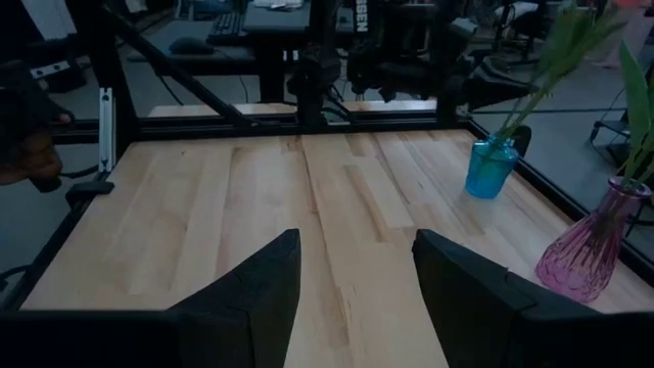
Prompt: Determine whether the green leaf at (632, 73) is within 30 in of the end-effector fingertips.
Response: Yes

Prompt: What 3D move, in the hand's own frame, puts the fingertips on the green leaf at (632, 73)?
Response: Right 10.6 in, up 1.8 in, forward 9.0 in

